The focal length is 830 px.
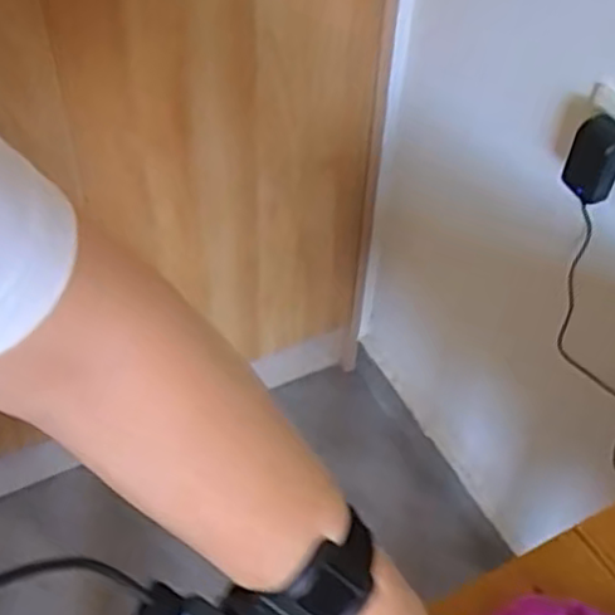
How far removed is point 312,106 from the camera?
992mm

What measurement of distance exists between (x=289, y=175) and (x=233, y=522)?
75.0 cm

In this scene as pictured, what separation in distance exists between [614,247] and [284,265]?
0.479 metres

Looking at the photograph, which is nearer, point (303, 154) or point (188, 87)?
point (188, 87)

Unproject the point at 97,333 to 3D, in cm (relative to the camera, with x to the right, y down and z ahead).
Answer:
(-8.0, 1.0, 31.5)

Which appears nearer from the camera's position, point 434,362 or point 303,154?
point 303,154

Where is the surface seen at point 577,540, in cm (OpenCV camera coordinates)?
(16.3, 14.0, 50.5)

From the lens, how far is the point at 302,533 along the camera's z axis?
13.87 inches

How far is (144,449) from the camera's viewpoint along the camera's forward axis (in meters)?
0.331

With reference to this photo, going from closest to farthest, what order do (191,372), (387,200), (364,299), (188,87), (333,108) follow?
(191,372)
(188,87)
(333,108)
(387,200)
(364,299)

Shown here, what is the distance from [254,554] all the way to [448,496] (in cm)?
99.0

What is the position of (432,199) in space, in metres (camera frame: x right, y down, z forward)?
(0.165, -0.144, 1.113)

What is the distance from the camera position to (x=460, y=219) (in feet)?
3.508

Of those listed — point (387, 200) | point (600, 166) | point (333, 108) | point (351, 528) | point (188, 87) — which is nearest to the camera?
point (351, 528)

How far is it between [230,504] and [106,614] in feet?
2.848

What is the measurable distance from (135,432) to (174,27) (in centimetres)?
62.4

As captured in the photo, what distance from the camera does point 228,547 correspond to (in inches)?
13.70

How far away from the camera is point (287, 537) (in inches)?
13.78

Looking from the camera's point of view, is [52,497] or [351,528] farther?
[52,497]

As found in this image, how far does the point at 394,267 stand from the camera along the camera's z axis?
1.267 m

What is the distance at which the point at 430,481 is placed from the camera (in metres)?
1.316

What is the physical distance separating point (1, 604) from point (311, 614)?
0.906 m

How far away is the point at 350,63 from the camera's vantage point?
3.217ft
